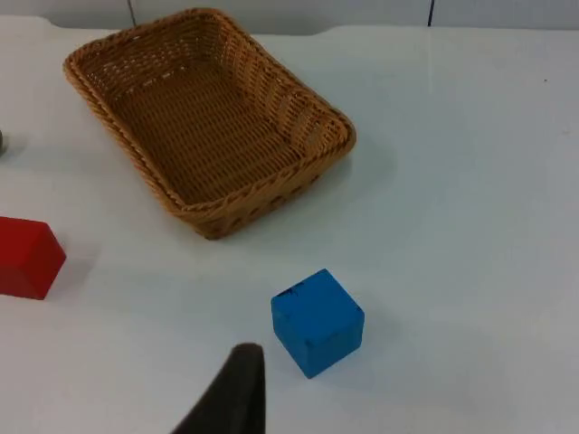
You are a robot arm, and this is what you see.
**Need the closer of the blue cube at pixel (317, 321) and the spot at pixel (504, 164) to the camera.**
The blue cube at pixel (317, 321)

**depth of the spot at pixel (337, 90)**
64.0 centimeters

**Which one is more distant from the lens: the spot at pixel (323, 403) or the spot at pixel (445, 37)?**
The spot at pixel (445, 37)

